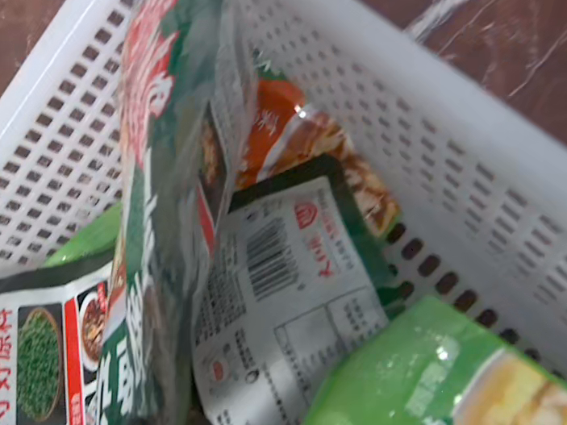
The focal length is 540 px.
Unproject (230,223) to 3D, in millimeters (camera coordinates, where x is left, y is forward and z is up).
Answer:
(28, 271, -4)

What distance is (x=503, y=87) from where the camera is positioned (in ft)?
0.888

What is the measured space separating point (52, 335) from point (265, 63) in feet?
0.571

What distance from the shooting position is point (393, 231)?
0.281 meters

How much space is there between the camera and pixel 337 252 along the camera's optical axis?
228mm

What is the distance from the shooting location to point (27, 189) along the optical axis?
0.284 m

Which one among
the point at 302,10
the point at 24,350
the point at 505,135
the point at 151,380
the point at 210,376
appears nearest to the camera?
the point at 151,380

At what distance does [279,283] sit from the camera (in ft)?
0.759

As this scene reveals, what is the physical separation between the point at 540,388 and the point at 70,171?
22.9 cm

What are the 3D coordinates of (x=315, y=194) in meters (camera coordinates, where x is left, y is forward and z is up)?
(-0.012, 0.256, 0.009)

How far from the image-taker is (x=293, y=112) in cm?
27.2

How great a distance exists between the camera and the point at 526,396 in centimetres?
18.5

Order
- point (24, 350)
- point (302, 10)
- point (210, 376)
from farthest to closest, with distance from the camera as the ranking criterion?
point (24, 350)
point (210, 376)
point (302, 10)

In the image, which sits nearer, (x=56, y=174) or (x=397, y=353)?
(x=397, y=353)

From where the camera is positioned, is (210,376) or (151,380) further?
(210,376)

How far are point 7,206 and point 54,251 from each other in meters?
0.046

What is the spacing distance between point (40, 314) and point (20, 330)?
0.013m

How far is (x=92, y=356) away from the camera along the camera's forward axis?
0.895 feet

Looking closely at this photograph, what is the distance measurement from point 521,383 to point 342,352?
0.057 metres

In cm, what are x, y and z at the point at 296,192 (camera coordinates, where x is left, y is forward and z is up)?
(-0.4, 26.7, 1.0)

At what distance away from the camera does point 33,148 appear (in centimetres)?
26.7

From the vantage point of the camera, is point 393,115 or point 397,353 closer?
point 397,353

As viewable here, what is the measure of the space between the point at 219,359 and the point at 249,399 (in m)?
0.019
